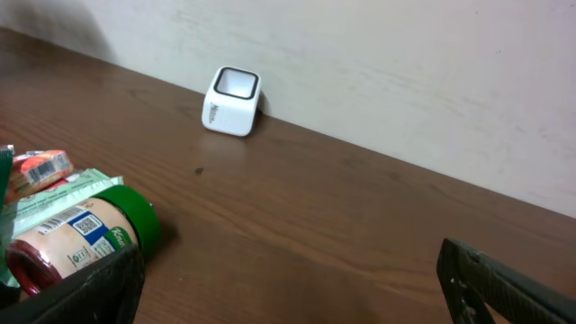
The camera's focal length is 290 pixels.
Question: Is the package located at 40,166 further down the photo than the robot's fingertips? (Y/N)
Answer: N.

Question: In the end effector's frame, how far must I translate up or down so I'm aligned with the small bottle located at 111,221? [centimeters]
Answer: 6.4 centimeters down.

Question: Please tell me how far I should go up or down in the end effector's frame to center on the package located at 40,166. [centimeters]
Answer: 5.6 centimeters down.

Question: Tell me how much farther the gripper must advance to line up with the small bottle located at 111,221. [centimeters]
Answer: 11.0 centimeters.

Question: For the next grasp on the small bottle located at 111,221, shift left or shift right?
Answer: Left.

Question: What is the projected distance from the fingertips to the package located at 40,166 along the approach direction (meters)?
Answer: 0.190 meters.

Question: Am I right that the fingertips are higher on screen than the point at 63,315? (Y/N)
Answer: Y.

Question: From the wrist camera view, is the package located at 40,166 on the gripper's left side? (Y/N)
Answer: Y.

